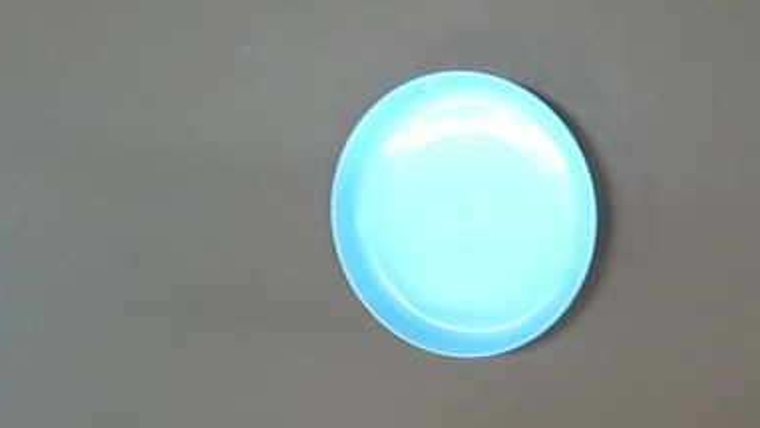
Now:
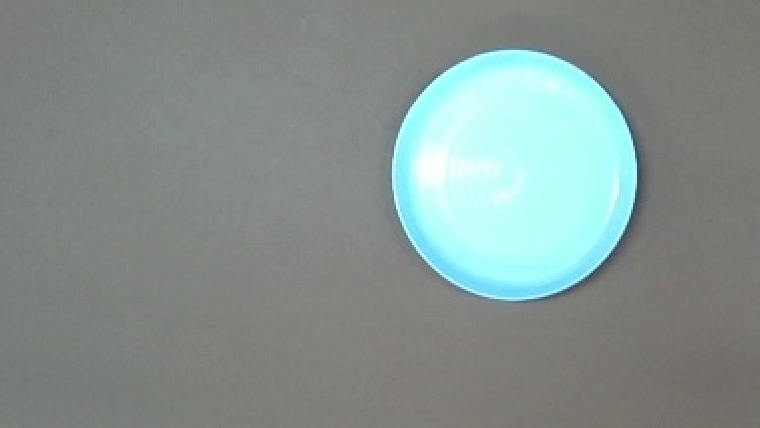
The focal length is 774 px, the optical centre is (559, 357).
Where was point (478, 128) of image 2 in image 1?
[422, 162]
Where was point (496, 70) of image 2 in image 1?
[438, 95]
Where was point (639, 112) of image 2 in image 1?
[607, 138]
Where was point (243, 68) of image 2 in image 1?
[191, 102]
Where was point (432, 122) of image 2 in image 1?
[373, 157]
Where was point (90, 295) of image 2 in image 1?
[75, 334]
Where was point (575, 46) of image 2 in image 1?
[531, 60]
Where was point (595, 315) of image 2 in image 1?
[562, 373]
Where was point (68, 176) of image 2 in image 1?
[47, 216]
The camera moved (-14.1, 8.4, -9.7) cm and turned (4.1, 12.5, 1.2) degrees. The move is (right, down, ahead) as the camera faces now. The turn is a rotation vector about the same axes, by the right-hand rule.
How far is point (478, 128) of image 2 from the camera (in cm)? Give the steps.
In image 1: (422, 162)
Lens distortion: small
Corrected for the turn = (422, 162) rotated by (-4.1, -12.5, -1.2) degrees = (238, 214)
Parallax in x = 238 - 478 = -240 px
Pixels from centre = 238 - 559 = -321 px
Depth = (focal length * move right - pixels from centre * move ahead) / parallax = (774 * (-14.1) - (-321) * (-9.7)) / (-240) = (-10913.4 - 3113.7) / (-240) = -14027.1 / (-240) = 58.4 cm
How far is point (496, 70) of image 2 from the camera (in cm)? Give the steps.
In image 1: (438, 95)
Lens distortion: small
Corrected for the turn = (438, 95) rotated by (-4.1, -12.5, -1.2) degrees = (255, 146)
Parallax in x = 255 - 496 = -241 px
Pixels from centre = 255 - 559 = -304 px
Depth = (focal length * move right - pixels from centre * move ahead) / parallax = (774 * (-14.1) - (-304) * (-9.7)) / (-241) = (-10913.4 - 2948.8) / (-241) = -13862.2 / (-241) = 57.5 cm
